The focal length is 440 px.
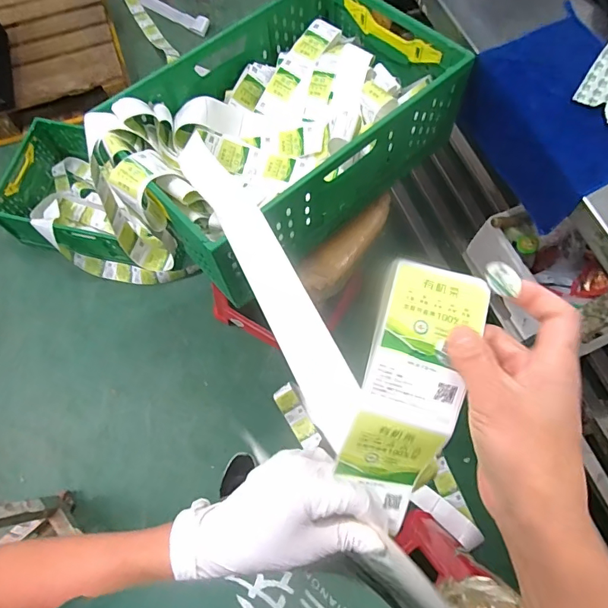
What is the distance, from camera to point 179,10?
222.9 centimetres

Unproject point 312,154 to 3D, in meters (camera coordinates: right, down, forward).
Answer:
(0.018, -0.318, 0.931)

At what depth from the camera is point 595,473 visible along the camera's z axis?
1070 millimetres

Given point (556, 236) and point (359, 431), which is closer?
point (359, 431)

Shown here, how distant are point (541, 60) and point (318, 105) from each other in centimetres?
41.7

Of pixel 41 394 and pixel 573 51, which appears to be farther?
pixel 41 394

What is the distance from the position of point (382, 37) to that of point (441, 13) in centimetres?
12.4

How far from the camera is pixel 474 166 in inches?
53.98

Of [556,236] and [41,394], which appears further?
[41,394]

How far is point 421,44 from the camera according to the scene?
864 mm

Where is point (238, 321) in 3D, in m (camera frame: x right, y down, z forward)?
(-0.221, 0.058, 1.470)

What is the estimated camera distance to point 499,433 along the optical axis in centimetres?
24.0

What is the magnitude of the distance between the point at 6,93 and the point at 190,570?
2378 mm

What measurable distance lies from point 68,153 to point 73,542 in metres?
1.946

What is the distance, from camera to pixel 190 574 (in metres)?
0.282

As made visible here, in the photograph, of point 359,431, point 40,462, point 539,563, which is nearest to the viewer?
point 539,563

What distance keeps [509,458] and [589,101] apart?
29.98 inches

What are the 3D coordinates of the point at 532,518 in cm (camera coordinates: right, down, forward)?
(11.5, 10.8, 22.6)

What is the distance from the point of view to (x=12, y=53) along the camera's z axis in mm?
1891

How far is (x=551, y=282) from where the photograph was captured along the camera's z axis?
115.2cm

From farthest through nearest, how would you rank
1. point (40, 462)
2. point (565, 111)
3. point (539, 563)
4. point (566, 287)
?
point (40, 462), point (566, 287), point (565, 111), point (539, 563)

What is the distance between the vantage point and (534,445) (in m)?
0.231

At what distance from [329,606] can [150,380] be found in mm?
1436
